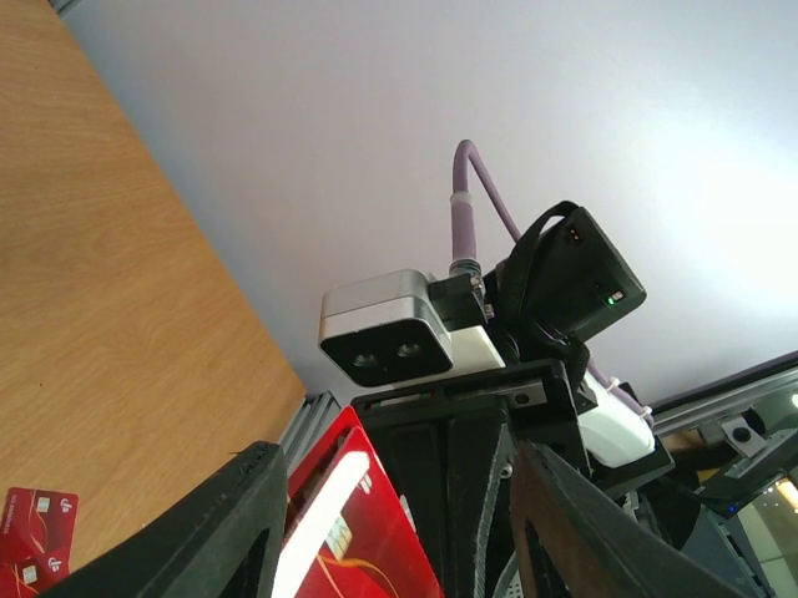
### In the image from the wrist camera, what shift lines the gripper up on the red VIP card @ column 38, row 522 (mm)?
left: 278 mm; down: 248 mm

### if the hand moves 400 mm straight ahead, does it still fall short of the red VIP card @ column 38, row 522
no

